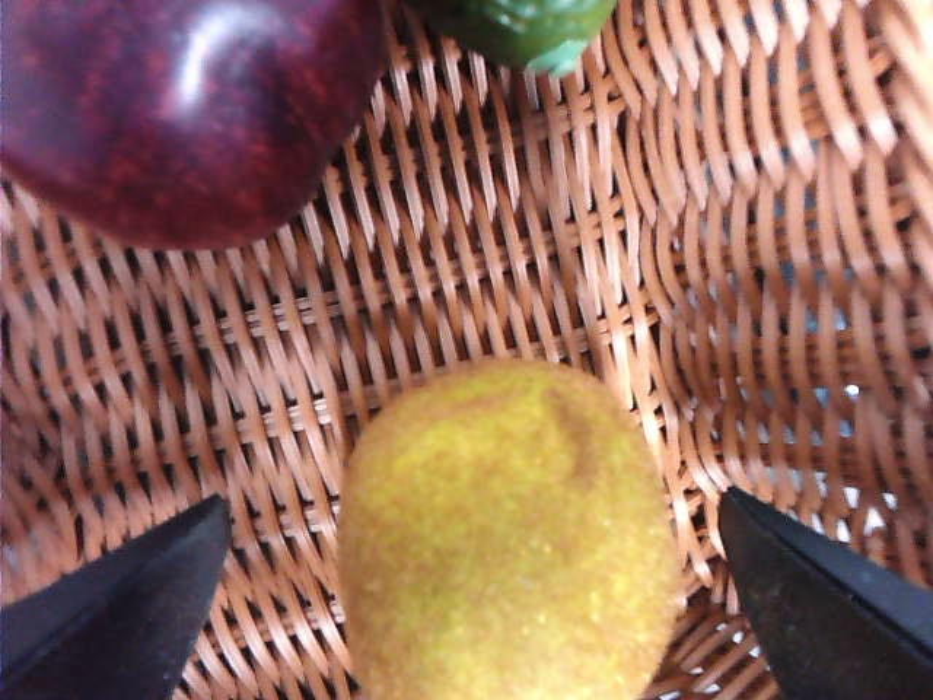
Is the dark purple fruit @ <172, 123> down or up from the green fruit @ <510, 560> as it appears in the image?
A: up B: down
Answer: A
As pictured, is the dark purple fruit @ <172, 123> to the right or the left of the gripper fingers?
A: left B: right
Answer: A
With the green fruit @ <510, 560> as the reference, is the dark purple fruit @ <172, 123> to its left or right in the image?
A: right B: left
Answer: B
